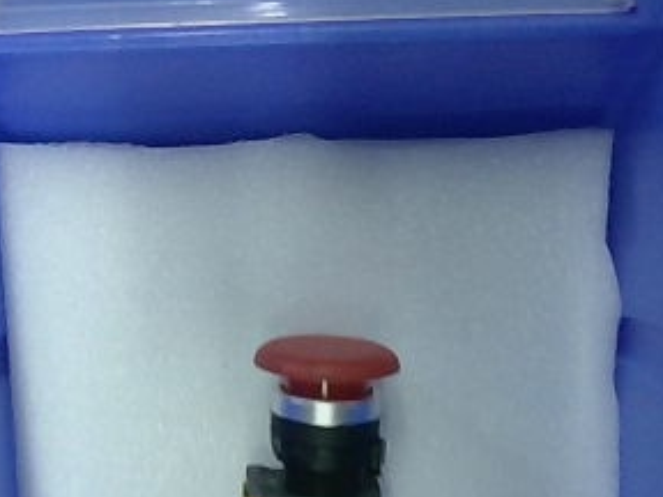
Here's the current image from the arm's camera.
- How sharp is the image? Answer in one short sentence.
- The image is somewhat soft and grainy, with little fine detail.
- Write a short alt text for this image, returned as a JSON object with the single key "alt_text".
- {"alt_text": "Red mushroom-head push button on white padding in a blue container"}
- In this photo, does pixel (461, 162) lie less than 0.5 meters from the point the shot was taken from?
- Yes.
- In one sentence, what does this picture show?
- A red mushroom-shaped push button with a silver collar and black body lies on a white foam-like sheet inside a blue bin.
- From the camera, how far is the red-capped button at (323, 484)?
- Approximately 0.272 meters.
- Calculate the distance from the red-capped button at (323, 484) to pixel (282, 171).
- Approximately 0.086 meters.
